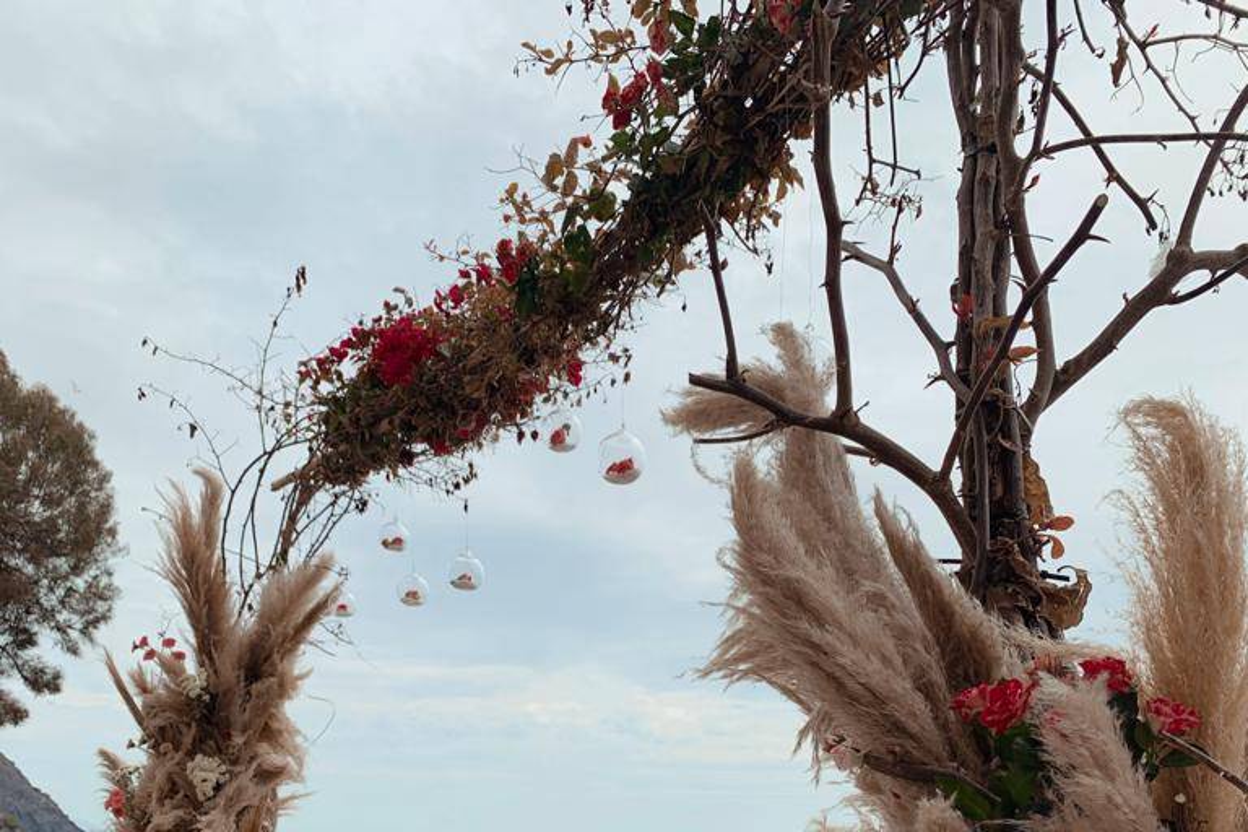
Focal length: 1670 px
Find the depth of the red flower arrangement at [995, 704].
1. 0.49 meters
2. 2.00 meters
3. 0.99 meters

2.

Measure the straight-line distance from the red flower arrangement at [995, 704] to the bare tree branch at [722, 298].
1. 0.75 meters
2. 0.30 meters
3. 0.47 meters
4. 1.18 meters

1.

Quick one: how much further out is the bare tree branch at [722, 298] than the beige pampas grass at [842, 603]?
1. 0.60 meters
2. 0.39 meters
3. 0.26 meters

2.

Depth estimate for the dried branch at [865, 441], please.
1. 2.37 meters
2. 1.29 meters

1.

Not the pixel distance, the real one: how far is the beige pampas grass at [842, 603] from the dried branch at [865, 441]?
1. 0.38 meters
2. 0.81 meters
3. 3.67 meters
4. 1.73 meters

1.

How far away from the viewer does the spot at [644, 124] sit?
1. 5.25 meters
2. 9.47 meters
3. 2.91 meters
4. 17.07 meters

3.

Is the spot at [637, 239] nearer the camera than the spot at [850, 671], or is it the reverse?
1. the spot at [850, 671]
2. the spot at [637, 239]

1.

How far is the spot at [759, 134] from where the picture was taken?
1. 5.75 meters
2. 1.37 meters
3. 11.76 meters
4. 2.81 meters

4.

